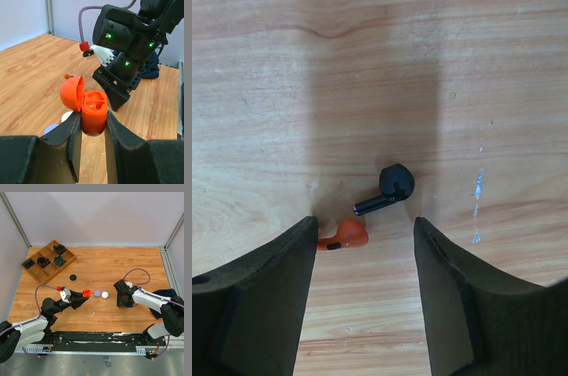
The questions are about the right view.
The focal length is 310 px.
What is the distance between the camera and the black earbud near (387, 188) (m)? 0.134 m.
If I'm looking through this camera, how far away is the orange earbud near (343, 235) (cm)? 14.8 cm.
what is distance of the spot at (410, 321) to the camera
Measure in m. 0.194 m.
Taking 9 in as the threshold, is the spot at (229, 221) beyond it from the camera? No.
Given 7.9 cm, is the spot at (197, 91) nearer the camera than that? No.
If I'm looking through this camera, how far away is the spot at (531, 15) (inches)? 4.3 in.
